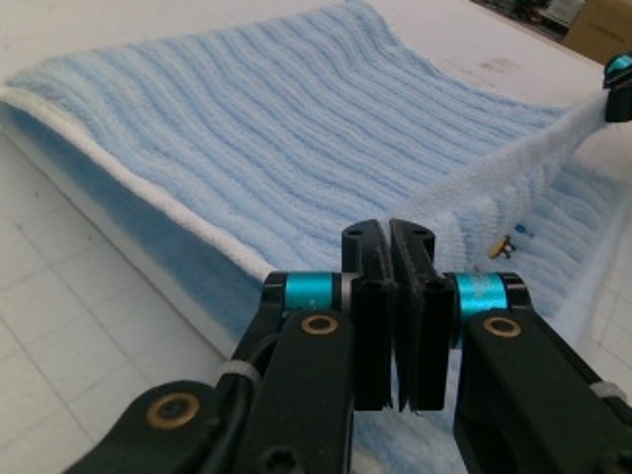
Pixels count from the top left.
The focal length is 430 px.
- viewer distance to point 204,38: 24 centimeters
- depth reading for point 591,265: 21 centimeters
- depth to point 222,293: 15 centimeters
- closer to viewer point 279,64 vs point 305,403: point 305,403
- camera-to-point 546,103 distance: 35 centimeters
